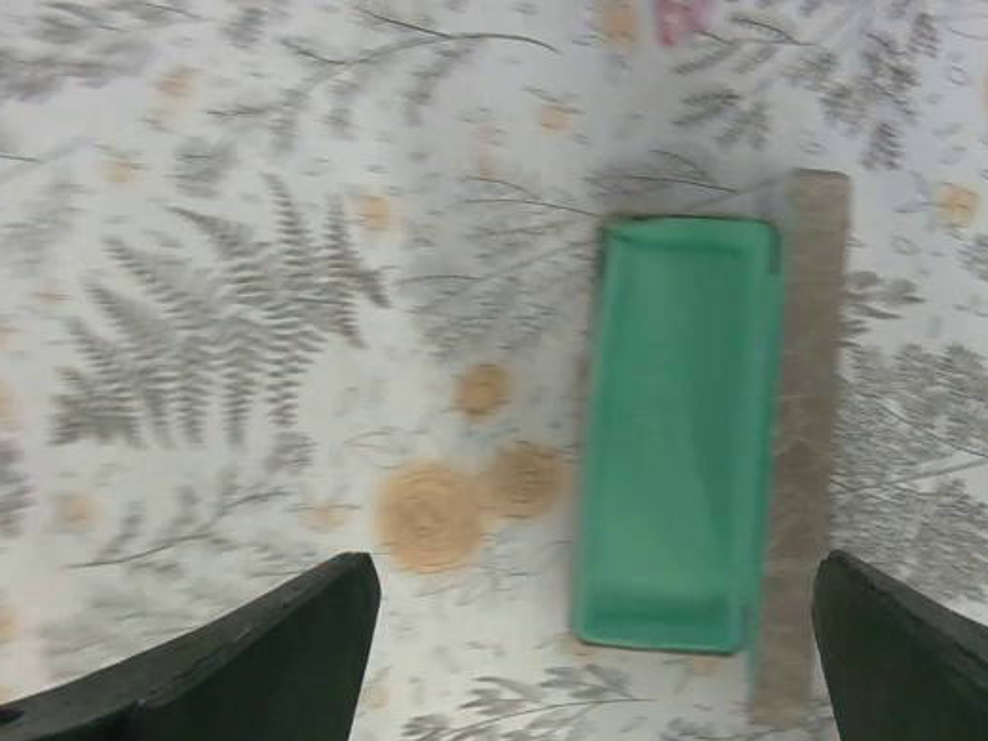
**Question:** So is the smooth green-lined case seen at (690, 293) left of the fingers, or right of them?
**Answer:** Right

**Question:** What's the approach distance from the fingertips to the smooth green-lined case seen at (690, 293)? Give it in inches.
**Answer:** 6.2 in

